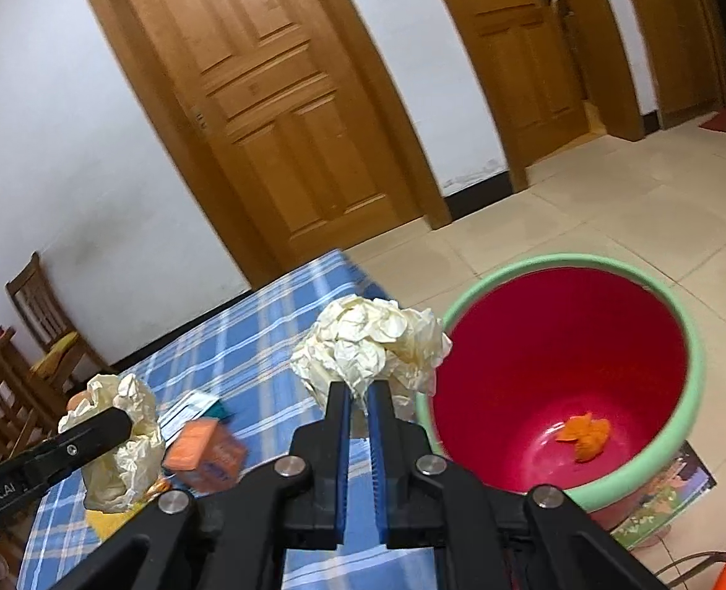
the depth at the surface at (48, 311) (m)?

1.500 m

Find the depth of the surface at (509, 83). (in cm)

166.9 cm

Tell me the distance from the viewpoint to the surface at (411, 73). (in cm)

136.7 cm

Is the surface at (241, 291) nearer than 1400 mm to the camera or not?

no

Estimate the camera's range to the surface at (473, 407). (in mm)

396 mm

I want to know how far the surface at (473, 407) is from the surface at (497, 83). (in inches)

61.1 in

